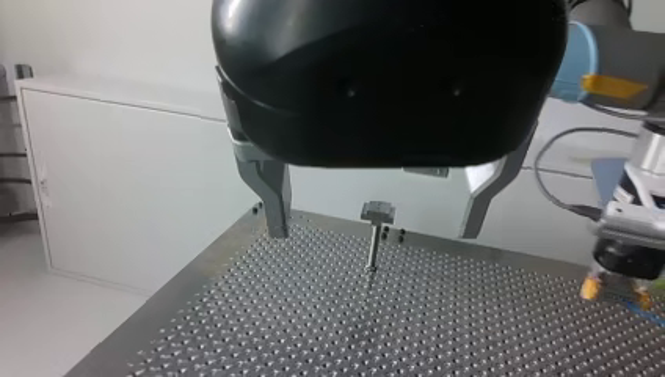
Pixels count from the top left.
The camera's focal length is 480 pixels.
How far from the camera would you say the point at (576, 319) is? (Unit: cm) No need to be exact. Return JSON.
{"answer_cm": 66}
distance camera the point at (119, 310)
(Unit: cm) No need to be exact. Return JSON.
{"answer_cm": 164}
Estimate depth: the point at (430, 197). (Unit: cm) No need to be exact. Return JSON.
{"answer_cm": 130}
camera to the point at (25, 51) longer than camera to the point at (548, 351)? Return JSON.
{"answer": true}
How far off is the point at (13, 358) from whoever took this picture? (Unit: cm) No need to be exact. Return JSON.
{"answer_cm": 139}
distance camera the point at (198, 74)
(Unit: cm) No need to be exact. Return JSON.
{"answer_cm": 156}
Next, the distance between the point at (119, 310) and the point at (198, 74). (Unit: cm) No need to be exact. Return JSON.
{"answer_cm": 84}
